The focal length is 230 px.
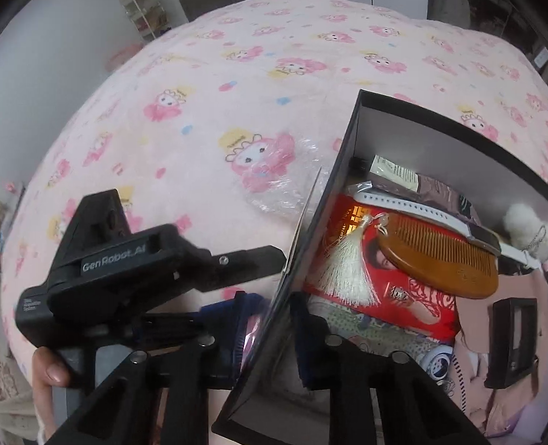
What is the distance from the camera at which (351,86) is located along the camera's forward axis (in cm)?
28.2

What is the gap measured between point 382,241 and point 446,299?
0.071 metres

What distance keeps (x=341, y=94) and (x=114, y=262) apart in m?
0.325

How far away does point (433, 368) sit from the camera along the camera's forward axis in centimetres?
10.0

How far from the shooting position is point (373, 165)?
18.6cm

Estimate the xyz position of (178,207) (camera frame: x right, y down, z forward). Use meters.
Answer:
(-0.107, -0.018, 0.239)

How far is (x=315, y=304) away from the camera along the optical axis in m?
0.146

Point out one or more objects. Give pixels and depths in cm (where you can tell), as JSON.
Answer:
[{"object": "small paper packet", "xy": [396, 171], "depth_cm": 18.4}, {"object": "red booklet", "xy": [399, 300], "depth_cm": 13.7}, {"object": "white strap", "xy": [410, 208], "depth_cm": 16.2}, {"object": "cream tassel", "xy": [348, 266], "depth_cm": 15.2}, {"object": "black container", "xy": [308, 244]}, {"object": "wooden comb", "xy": [439, 255], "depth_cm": 13.9}]

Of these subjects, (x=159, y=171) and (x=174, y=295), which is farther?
(x=159, y=171)

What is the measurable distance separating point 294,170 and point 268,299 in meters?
0.134

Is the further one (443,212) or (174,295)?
(443,212)

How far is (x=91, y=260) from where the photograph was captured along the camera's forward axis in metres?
0.076

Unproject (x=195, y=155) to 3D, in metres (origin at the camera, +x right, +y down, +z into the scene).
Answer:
(-0.100, -0.087, 0.268)

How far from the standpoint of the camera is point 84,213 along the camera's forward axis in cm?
11.7

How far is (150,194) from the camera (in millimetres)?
256

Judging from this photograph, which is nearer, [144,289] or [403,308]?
[144,289]

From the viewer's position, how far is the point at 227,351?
0.244 ft
